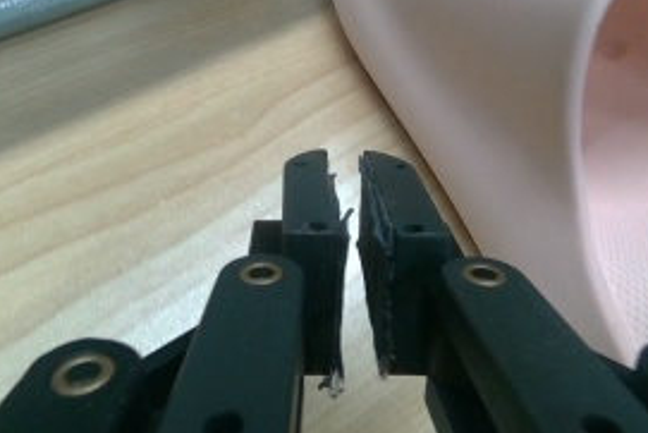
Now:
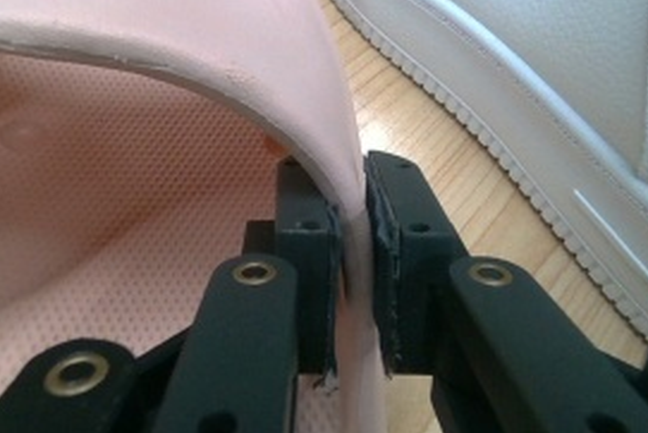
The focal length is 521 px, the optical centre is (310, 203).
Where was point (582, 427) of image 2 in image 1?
on the gripper
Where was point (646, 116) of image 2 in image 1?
out of view
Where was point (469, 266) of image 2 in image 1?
on the gripper
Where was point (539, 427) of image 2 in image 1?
on the gripper
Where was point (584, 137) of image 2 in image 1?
out of view
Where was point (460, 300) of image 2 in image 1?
on the gripper
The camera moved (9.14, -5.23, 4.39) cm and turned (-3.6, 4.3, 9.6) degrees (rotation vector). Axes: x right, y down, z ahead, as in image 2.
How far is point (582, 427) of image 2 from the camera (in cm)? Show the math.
Match in image 1: it moves with the camera, so can't triangulate
Depth ~ 4.9 cm
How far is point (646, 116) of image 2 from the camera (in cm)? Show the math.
Match in image 1: out of view, so can't triangulate
Depth ~ 11.3 cm
